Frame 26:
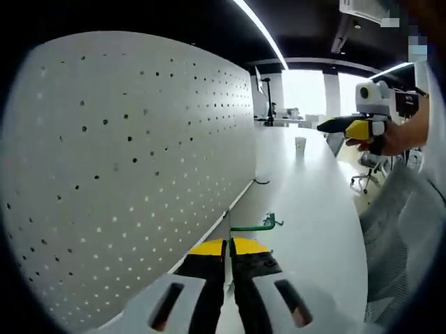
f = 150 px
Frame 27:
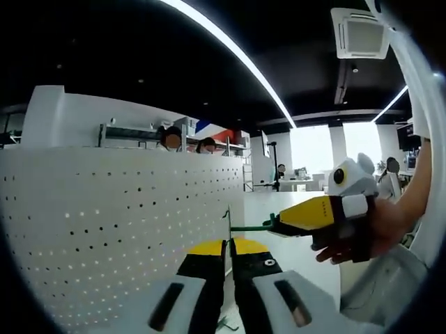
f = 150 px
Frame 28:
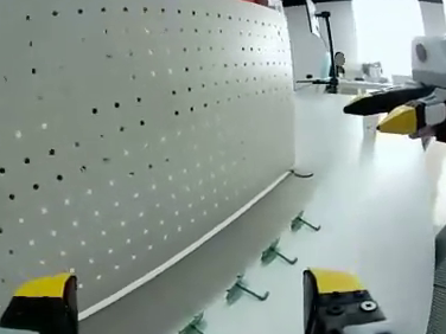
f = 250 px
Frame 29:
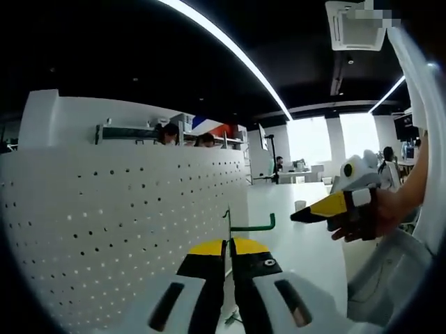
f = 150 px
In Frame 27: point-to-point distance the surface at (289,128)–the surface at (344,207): 586 centimeters
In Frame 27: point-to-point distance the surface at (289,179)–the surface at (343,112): 322 centimeters
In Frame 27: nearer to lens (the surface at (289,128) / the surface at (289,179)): The surface at (289,179)
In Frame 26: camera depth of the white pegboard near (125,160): 14 centimeters
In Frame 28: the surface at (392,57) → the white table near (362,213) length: 549 centimeters
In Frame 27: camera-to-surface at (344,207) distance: 9 centimeters
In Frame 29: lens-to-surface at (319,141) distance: 465 centimeters
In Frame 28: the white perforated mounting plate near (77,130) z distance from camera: 20 centimeters
